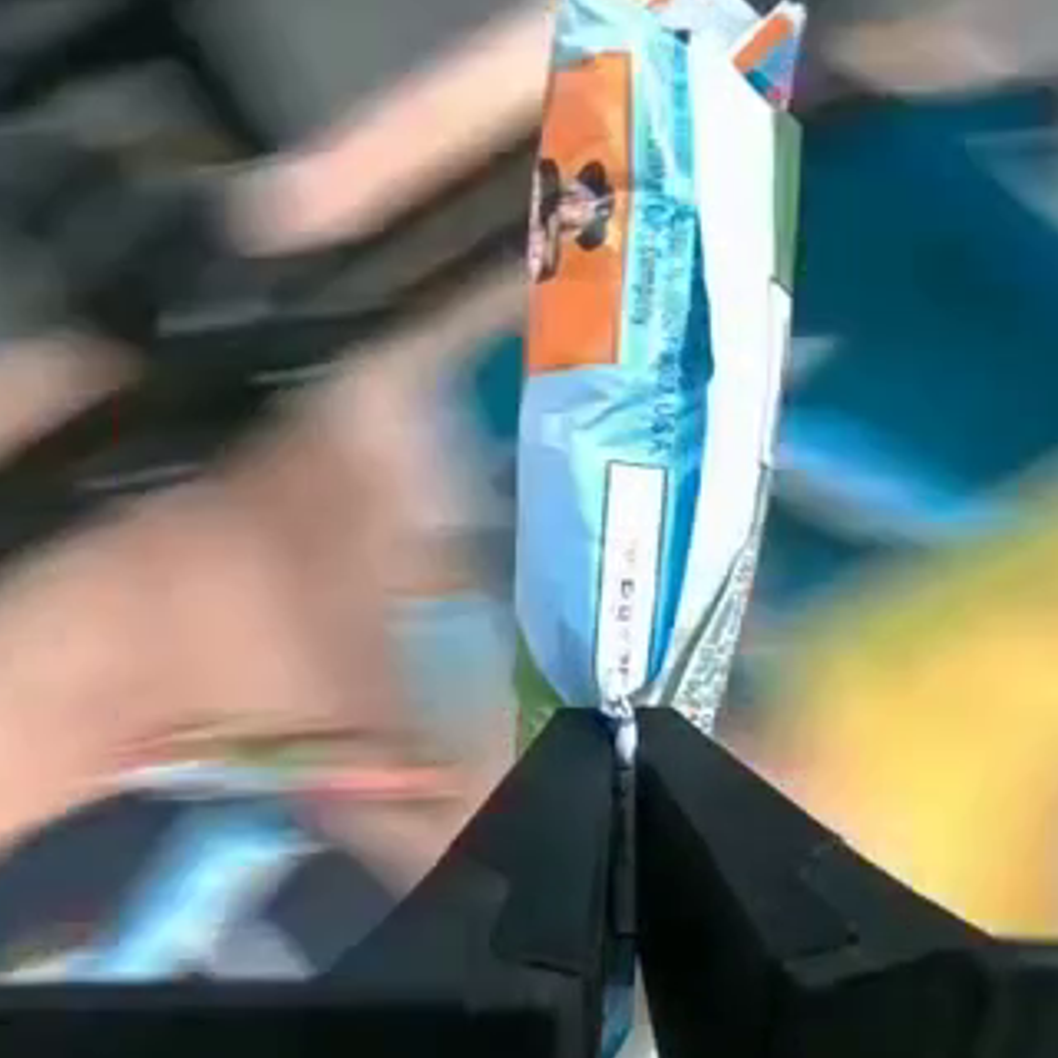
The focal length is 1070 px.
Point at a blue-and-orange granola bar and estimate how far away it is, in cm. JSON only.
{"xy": [646, 332], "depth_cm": 10.4}
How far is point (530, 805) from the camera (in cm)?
8.1
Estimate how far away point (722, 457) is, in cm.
10.8
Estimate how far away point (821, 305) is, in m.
0.476
